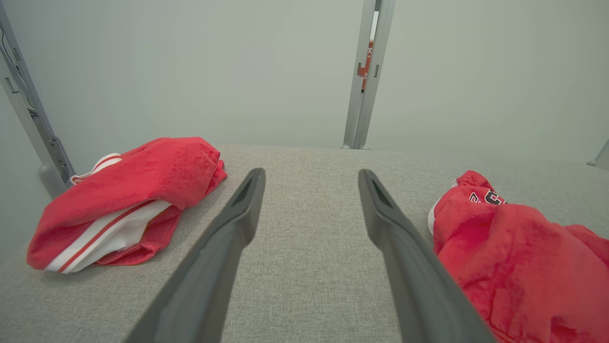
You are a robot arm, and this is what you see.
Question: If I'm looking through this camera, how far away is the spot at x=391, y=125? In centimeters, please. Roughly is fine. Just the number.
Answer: 76

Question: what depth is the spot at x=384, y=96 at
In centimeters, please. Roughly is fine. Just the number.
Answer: 71

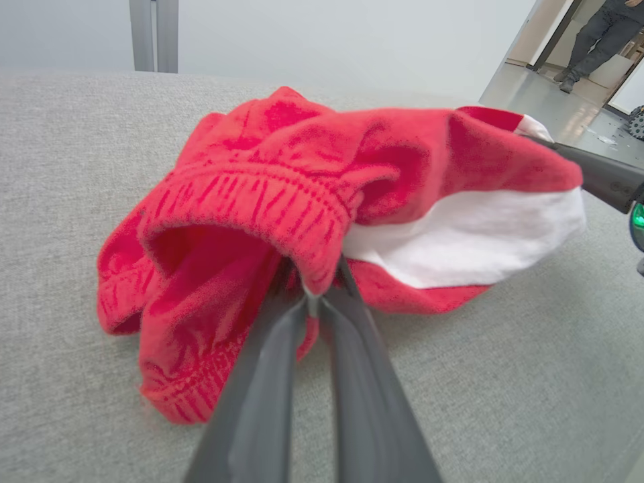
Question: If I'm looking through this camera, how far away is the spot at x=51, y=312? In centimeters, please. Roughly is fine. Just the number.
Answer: 13

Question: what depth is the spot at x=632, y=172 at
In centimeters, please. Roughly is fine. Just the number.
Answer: 23

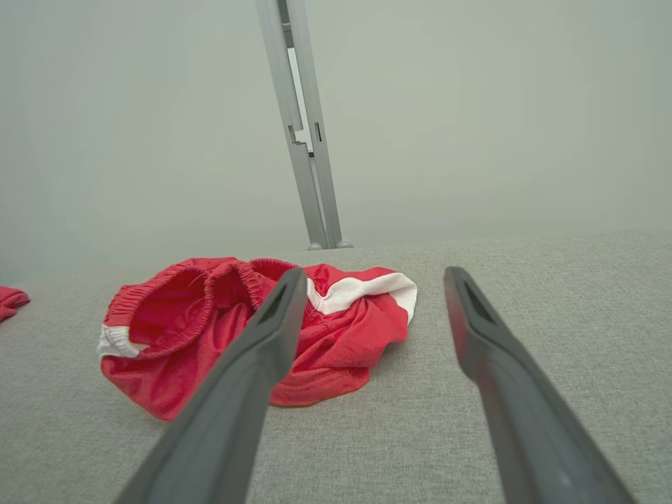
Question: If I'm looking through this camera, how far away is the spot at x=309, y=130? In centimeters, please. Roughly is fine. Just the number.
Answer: 70

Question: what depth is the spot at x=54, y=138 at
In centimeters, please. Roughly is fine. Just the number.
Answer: 79

